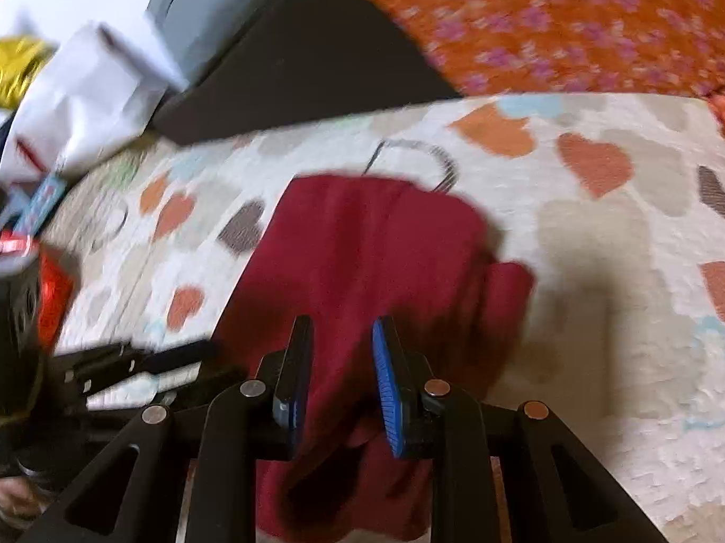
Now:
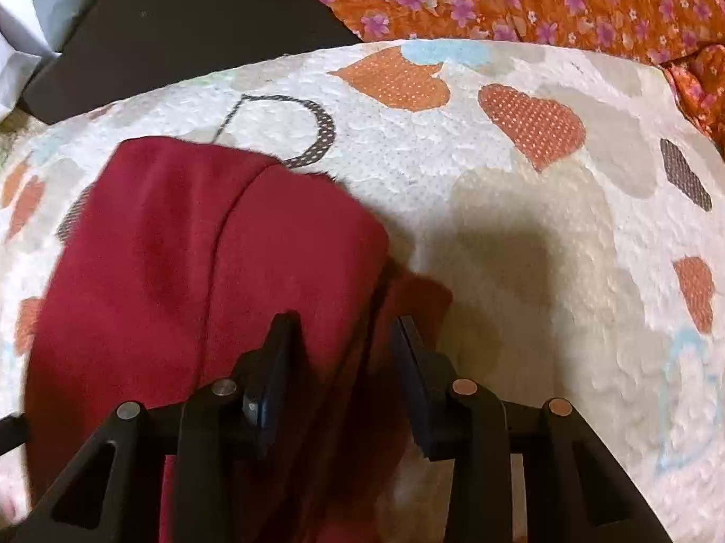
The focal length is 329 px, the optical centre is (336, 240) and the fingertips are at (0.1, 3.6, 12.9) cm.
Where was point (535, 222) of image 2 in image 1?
[592, 238]
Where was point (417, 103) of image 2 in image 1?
[512, 151]
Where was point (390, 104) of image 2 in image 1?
[493, 152]
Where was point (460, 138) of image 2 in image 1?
[541, 177]
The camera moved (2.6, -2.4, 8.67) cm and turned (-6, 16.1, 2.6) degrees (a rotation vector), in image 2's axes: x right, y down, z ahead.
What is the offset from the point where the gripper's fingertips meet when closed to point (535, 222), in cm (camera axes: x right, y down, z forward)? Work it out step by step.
Match in image 1: (592, 238)
Lens distortion: too large to triangulate
Depth by eye ≈ 15.3 cm
Right of the camera ≈ 10.7 cm
Down from the camera ≈ -1.0 cm
From the fingertips = (right, down, depth) - fingertips = (10.7, -1.0, 15.3) - (0.1, 3.6, 12.9) = (10.6, -4.6, 2.4) cm
Between the fingers? no
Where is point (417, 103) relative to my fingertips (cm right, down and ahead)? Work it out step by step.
Match in image 1: (512, 151)
Lens distortion: too large to triangulate
Depth by eye ≈ 21.2 cm
Right of the camera ≈ 5.7 cm
Down from the camera ≈ -9.7 cm
From the fingertips = (right, down, depth) - fingertips = (5.7, -9.7, 21.2) - (0.1, 3.6, 12.9) = (5.6, -13.3, 8.3) cm
Between the fingers? no
